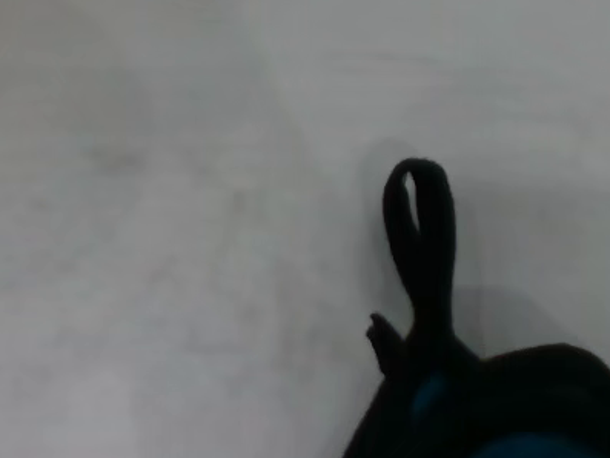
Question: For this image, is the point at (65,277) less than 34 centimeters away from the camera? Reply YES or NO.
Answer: YES

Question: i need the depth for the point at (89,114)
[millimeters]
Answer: ~214 millimeters

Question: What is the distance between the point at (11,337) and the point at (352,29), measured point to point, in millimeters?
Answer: ~109 millimeters

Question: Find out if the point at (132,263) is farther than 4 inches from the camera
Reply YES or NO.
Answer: YES

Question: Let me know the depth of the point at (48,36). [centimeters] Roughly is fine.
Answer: ~22 centimeters

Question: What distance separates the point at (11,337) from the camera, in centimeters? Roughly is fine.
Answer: ~20 centimeters

